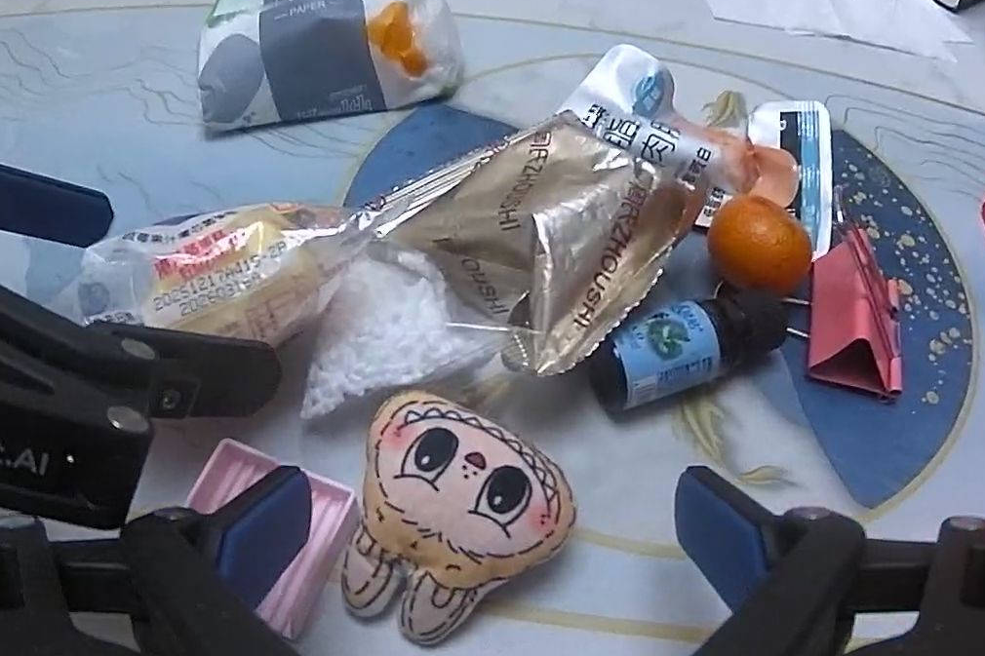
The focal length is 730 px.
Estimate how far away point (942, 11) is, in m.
0.418
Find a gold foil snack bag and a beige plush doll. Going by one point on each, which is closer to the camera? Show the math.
Gold foil snack bag: pixel (565, 238), depth ~ 20.0 cm
Beige plush doll: pixel (462, 501), depth ~ 15.8 cm
Comparison: 15.8 < 20.0
Closer to the camera: beige plush doll
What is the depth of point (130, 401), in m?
0.109
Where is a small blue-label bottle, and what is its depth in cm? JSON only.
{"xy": [682, 350], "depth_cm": 19.7}
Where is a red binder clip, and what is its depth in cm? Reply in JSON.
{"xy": [857, 316], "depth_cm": 20.5}
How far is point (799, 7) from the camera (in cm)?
38.9
